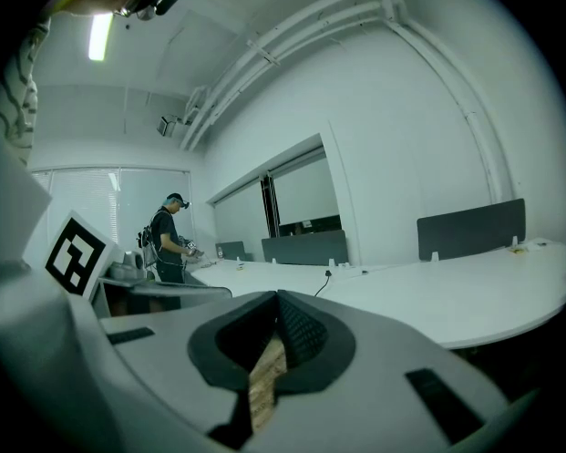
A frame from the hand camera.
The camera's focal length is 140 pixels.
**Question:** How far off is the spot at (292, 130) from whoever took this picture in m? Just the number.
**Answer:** 1.09

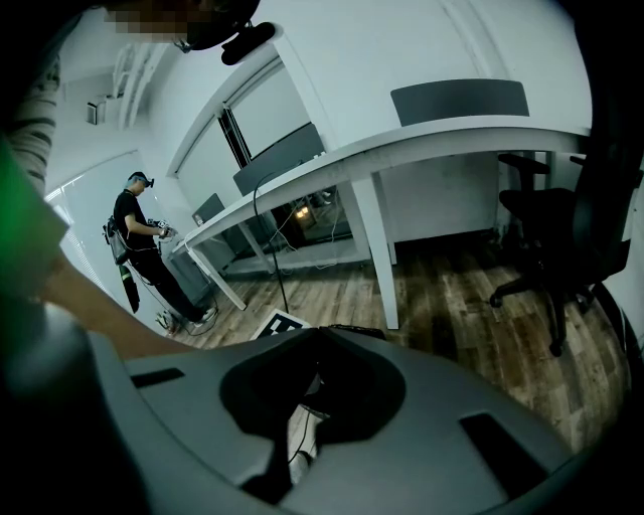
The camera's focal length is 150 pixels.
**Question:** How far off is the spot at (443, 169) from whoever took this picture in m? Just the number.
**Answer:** 0.68

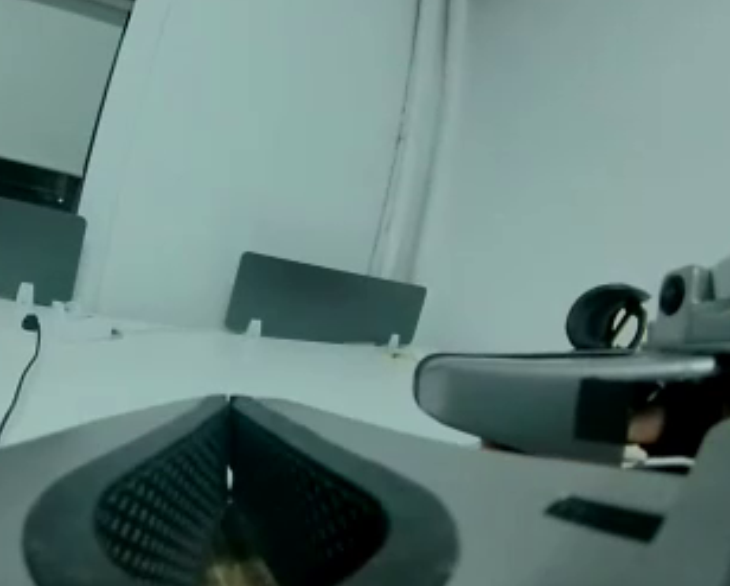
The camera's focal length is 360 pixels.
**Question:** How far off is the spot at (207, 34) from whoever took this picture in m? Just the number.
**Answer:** 0.80

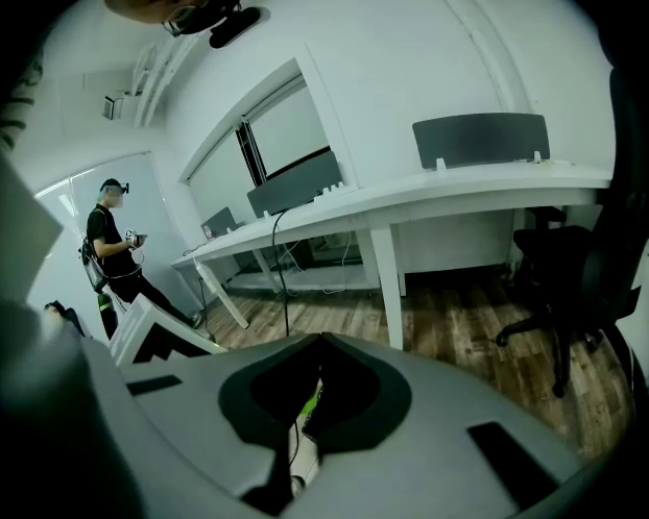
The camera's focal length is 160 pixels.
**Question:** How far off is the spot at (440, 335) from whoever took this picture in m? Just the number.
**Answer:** 0.67

